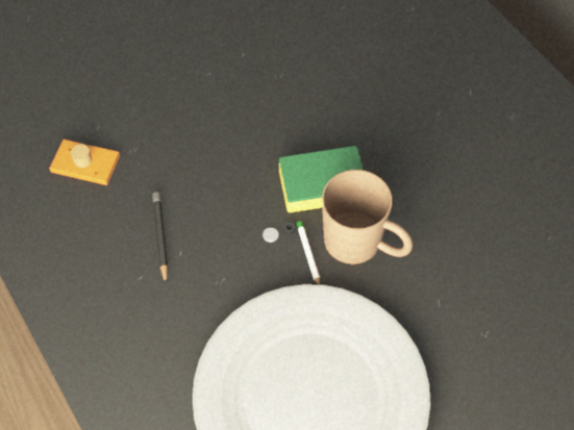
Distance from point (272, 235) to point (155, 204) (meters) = 0.152
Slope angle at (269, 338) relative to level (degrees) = 17
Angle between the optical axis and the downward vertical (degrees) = 30
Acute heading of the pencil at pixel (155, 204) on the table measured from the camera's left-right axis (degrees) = 81
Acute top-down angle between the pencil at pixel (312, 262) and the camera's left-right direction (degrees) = 75
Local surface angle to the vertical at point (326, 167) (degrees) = 90
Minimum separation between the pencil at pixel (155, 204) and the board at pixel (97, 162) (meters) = 0.063
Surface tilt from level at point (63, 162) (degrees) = 0
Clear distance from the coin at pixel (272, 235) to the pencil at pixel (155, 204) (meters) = 0.120
